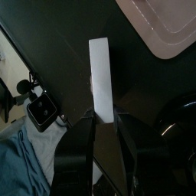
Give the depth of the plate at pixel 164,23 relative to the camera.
Depth: 11.2 centimetres.
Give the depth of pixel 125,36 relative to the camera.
Depth: 13.8 centimetres.
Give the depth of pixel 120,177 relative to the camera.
Depth: 22.1 centimetres.
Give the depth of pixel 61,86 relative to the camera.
Depth: 23.1 centimetres.
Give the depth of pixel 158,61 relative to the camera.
Depth: 12.7 centimetres.
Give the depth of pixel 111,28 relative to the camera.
Depth: 14.4 centimetres.
